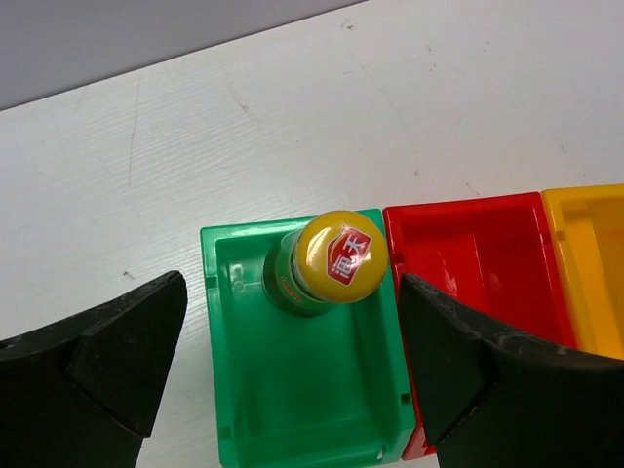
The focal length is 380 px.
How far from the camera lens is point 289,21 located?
1.200 feet

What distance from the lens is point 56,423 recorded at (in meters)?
0.074

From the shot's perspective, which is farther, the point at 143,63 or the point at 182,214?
the point at 143,63

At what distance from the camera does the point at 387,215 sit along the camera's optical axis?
255 mm

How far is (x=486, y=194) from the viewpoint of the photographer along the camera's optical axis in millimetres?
354

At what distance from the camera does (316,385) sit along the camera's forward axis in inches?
12.02

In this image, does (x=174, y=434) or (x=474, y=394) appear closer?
(x=474, y=394)

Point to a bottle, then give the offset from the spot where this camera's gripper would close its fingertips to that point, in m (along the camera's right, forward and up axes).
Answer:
(327, 258), offset (0.013, -0.019, 0.010)

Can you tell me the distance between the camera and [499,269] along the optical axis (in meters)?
0.316

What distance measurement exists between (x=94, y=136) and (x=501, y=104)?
379 millimetres

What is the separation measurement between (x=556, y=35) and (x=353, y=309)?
1.180ft

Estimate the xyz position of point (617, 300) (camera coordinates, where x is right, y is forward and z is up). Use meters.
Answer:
(0.282, 0.342, -0.057)

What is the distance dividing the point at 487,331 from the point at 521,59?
403 mm

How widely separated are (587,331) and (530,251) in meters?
0.063

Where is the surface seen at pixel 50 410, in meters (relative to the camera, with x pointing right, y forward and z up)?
(-0.048, 0.072, -0.033)

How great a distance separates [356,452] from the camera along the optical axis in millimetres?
260

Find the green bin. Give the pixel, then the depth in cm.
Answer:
[292,409], 30.0 cm

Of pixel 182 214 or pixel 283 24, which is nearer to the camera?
pixel 182 214

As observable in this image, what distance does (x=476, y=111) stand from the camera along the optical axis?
369mm
